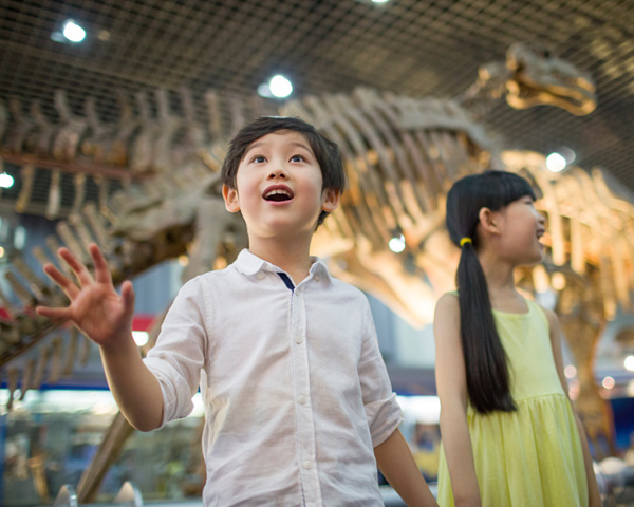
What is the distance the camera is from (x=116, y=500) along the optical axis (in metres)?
1.08

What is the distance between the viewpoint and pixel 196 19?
2.71 metres

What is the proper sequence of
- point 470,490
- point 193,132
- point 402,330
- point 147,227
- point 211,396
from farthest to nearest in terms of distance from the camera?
point 402,330 > point 193,132 > point 147,227 > point 470,490 > point 211,396

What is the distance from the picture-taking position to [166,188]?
2471 millimetres

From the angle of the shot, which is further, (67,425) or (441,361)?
(67,425)

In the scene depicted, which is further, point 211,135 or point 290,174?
point 211,135

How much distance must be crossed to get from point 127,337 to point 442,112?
8.49 ft

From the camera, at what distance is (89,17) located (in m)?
2.55

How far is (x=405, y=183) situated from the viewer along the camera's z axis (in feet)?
9.24

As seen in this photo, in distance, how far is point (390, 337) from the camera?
281 inches

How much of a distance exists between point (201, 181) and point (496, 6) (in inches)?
65.4

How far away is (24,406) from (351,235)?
6.70ft

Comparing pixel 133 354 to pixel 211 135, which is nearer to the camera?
pixel 133 354

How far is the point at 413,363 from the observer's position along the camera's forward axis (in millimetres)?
6887

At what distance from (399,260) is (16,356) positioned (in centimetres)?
175

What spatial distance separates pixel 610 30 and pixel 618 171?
5.97 ft

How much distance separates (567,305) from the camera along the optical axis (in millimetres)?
3463

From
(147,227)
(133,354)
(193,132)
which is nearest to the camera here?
(133,354)

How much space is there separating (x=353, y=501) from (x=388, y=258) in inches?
86.0

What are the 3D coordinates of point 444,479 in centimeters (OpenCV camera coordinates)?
(23, 41, 104)

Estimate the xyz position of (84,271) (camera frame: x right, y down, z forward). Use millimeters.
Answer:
(-240, 19, 592)

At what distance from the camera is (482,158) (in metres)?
2.90

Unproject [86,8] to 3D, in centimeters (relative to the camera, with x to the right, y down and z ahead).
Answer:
(-100, -106, 250)
